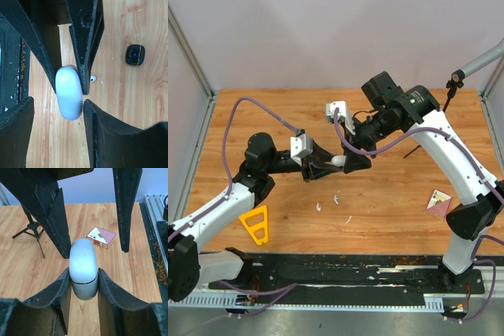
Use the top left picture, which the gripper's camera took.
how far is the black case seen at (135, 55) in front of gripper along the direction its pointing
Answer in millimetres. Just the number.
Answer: 212
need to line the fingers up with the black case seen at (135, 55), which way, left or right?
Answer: right
